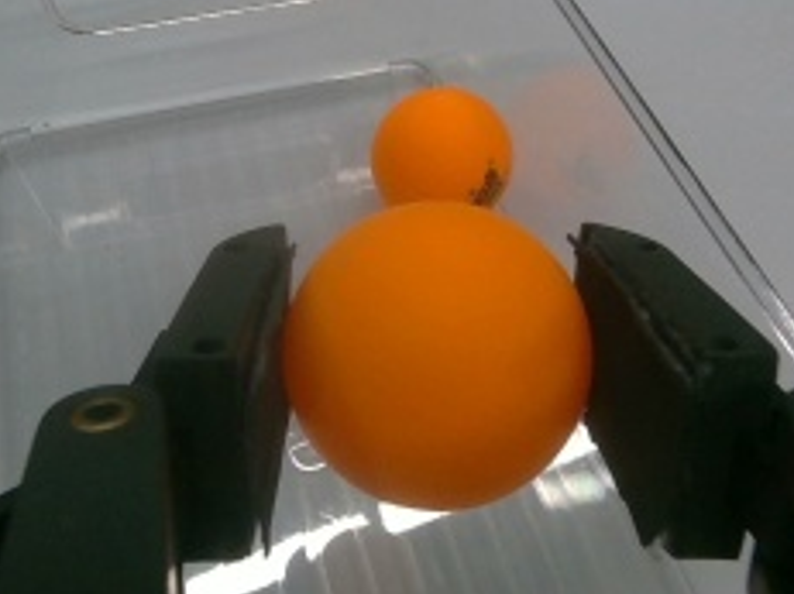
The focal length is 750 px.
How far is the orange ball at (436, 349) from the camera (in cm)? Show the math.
Actual span ≈ 3.5 cm
Endpoints: (436, 204), (436, 506)
Apparent span = 506 - 204 = 302 px
Distance from the camera = focal length · actual span / apparent span = 750 · 3.5 / 302 = 8.7 cm
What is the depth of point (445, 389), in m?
0.080
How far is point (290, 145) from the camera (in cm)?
24.9
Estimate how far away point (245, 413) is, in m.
0.075
